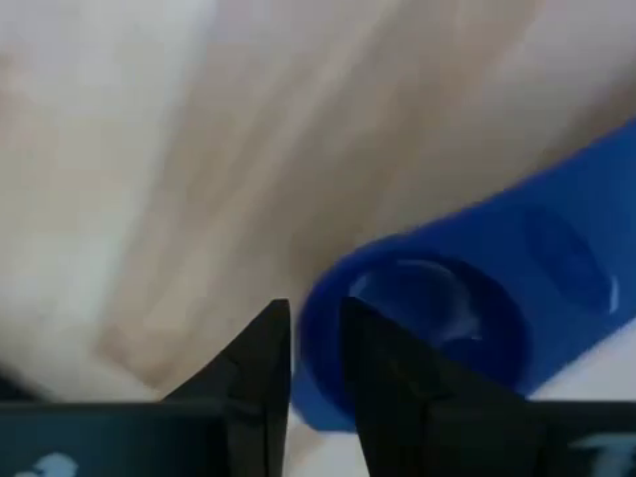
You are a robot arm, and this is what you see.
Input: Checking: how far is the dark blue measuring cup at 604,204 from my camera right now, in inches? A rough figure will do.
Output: approximately 4 inches
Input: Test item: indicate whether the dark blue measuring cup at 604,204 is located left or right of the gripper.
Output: right
